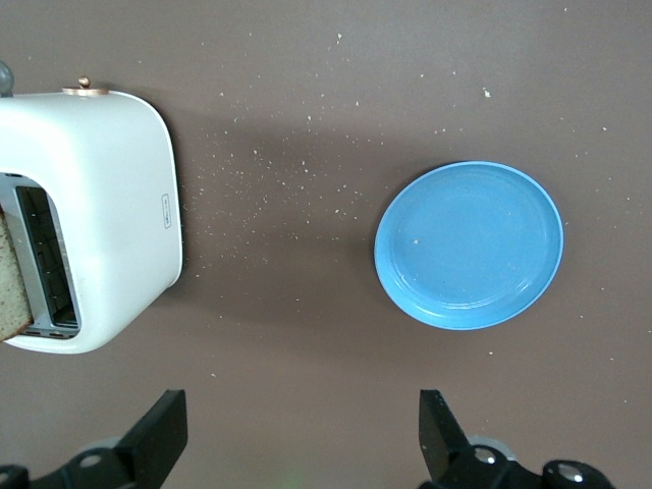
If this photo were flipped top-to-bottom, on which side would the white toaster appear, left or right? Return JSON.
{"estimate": "left"}
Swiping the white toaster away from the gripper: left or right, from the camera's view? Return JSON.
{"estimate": "left"}
